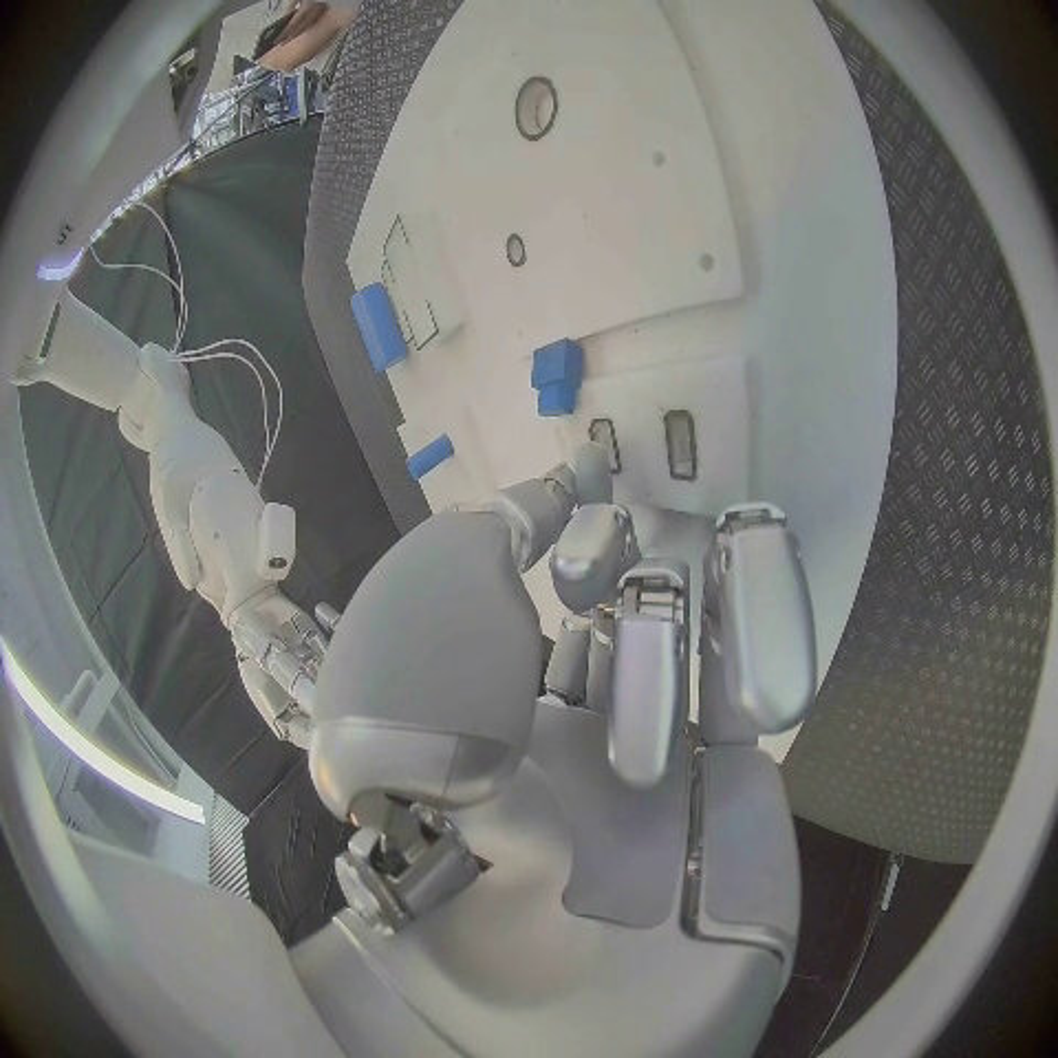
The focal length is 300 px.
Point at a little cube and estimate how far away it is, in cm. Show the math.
Location: (556, 371)
Opposite edges: (532, 378), (583, 378)
Span in the image = 583 - 532 = 51 px
Physical span ~ 2.3 cm
Distance from the camera = focal length * physical span / span in the image = 300 * 2.3 / 51 = 13.5 cm
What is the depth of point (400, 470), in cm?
43.9
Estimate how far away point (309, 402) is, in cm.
87.6
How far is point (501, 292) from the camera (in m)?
0.134
